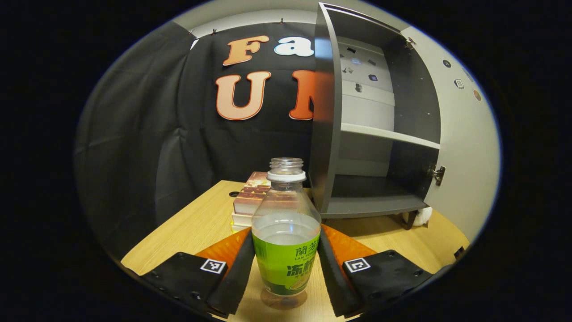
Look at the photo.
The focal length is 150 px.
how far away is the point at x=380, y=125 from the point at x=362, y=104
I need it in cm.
That's roughly 13.3 centimeters.
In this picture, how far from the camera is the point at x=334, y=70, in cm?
Maybe 22.4 centimeters.
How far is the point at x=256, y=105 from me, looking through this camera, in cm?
Somewhere near 68.0 centimeters.
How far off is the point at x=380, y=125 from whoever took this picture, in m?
Roughly 0.498 meters from the viewpoint.
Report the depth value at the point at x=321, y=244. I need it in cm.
10.5 centimeters.
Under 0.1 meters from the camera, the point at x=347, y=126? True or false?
False
